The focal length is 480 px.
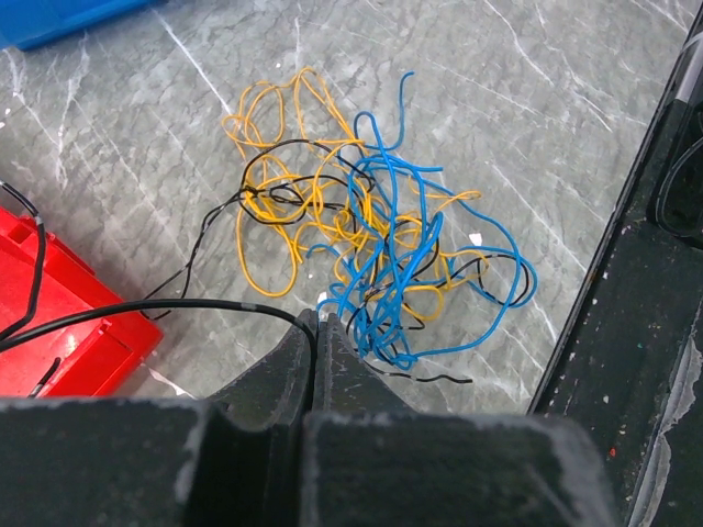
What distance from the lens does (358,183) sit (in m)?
0.30

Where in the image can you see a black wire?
(174, 304)

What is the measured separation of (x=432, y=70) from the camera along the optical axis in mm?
349

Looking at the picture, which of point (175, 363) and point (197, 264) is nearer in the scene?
point (175, 363)

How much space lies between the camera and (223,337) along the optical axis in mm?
262

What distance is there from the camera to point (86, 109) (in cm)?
29.9

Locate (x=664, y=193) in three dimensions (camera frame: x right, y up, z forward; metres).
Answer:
(0.211, 0.047, 0.323)

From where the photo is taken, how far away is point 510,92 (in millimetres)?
351

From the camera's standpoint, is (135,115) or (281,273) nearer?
(281,273)

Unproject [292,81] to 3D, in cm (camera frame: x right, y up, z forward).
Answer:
(-4.1, 12.6, 32.8)

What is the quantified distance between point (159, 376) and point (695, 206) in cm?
35.9

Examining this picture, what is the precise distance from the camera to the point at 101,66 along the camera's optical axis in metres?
0.31

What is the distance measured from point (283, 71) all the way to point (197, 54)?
6.1 cm

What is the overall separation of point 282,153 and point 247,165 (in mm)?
24

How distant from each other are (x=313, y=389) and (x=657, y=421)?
27.2 cm

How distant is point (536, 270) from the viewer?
0.30 metres

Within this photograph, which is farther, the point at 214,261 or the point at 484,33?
the point at 484,33

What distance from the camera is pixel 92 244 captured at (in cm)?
27.0
